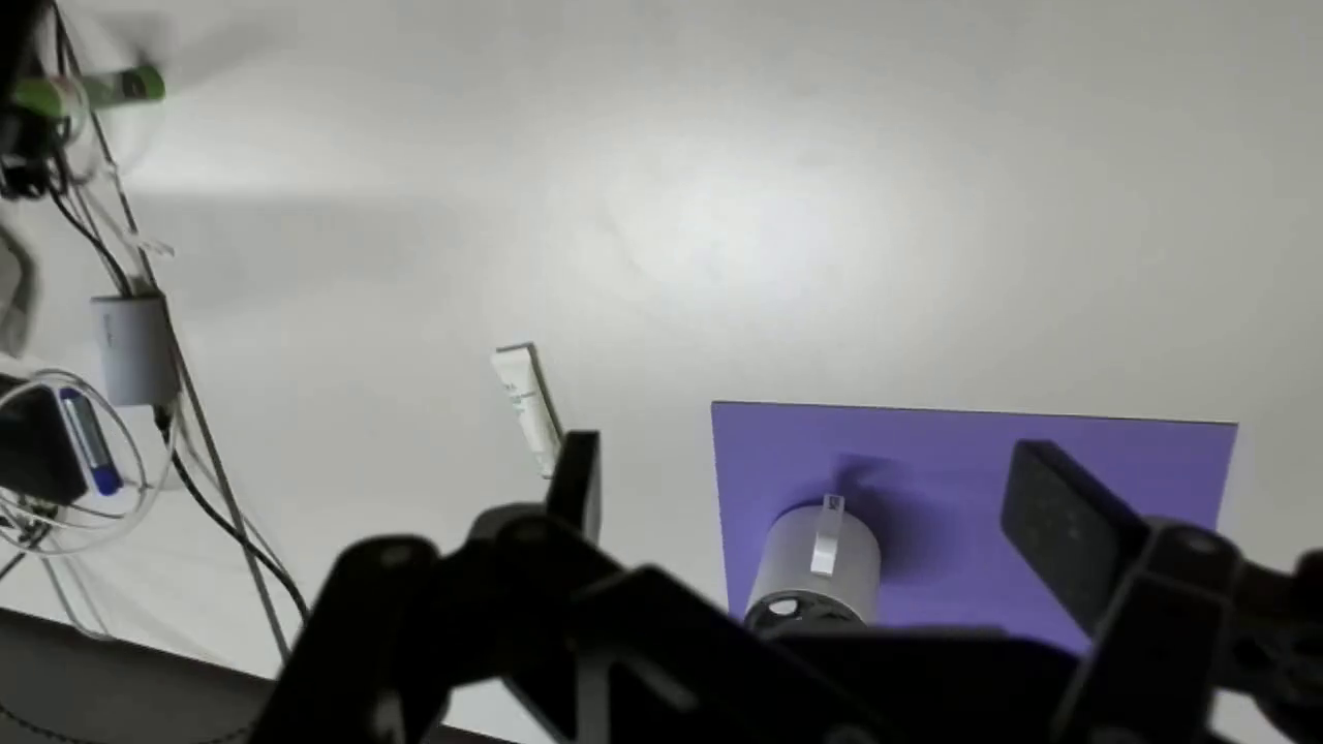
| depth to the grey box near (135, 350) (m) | 0.632 |
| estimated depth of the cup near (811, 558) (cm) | 49.9 |
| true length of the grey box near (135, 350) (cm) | 9.2 |
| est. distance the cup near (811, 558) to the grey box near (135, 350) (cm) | 57.1 |
